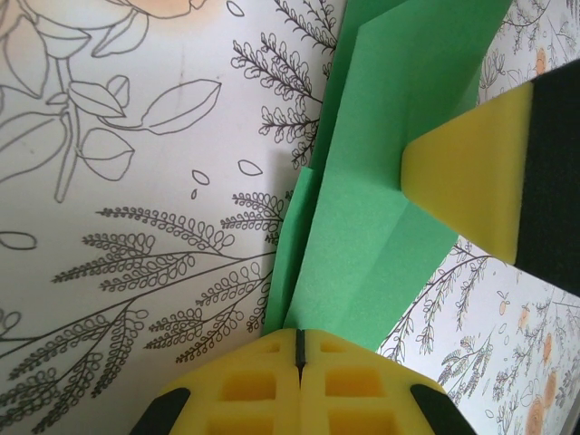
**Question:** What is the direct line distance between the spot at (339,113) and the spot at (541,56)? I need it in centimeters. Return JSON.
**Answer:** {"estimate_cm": 21.5}

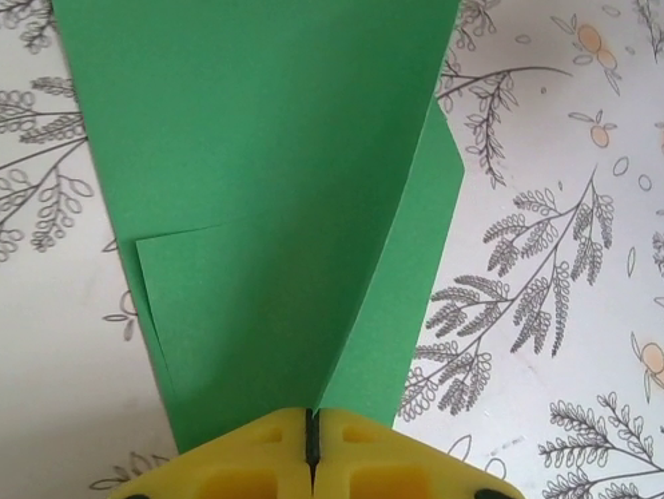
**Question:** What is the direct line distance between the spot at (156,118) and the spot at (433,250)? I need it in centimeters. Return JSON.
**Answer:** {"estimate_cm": 7.4}

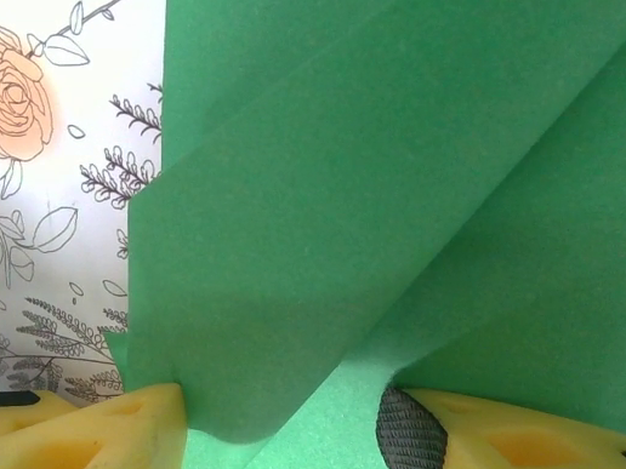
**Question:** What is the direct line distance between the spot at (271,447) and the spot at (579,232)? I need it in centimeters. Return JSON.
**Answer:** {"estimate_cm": 7.6}

